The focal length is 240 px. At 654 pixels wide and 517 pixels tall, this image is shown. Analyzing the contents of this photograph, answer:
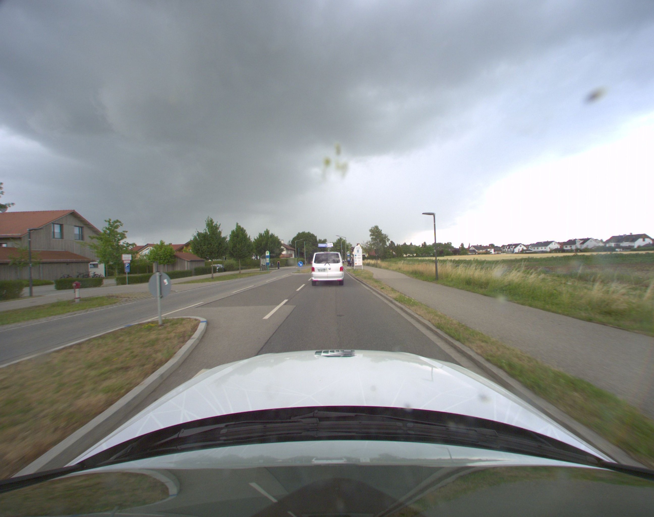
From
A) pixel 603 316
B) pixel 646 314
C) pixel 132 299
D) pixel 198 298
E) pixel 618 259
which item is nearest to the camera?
pixel 646 314

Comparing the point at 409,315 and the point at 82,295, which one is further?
the point at 82,295

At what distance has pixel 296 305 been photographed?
26.5 feet

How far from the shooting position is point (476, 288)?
10.9 metres

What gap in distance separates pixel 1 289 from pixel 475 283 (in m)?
25.5

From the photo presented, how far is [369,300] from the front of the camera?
29.1 feet

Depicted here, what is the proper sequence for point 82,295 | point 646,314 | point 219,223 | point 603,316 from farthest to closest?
1. point 219,223
2. point 82,295
3. point 603,316
4. point 646,314

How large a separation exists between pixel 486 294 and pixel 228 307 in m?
9.39

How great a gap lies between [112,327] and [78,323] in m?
1.65

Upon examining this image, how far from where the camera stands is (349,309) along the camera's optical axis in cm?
734

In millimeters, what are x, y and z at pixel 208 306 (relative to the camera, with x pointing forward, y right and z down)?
(8257, -4154, 1655)

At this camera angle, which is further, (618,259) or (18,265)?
(618,259)

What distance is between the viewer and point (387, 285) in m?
12.8

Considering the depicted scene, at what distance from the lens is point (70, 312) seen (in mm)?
9191

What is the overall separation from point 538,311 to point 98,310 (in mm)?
14260

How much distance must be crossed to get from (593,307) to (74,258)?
4889cm

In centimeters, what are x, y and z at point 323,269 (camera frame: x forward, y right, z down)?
(1342, -45, 69)

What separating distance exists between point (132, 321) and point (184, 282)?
61.6 ft

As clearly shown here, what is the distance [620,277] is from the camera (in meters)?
13.5

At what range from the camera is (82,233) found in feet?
123

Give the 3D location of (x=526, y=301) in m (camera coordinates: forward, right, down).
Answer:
(7.72, 6.16, 1.38)

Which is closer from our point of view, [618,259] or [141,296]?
[141,296]

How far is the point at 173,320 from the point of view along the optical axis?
5.84 m
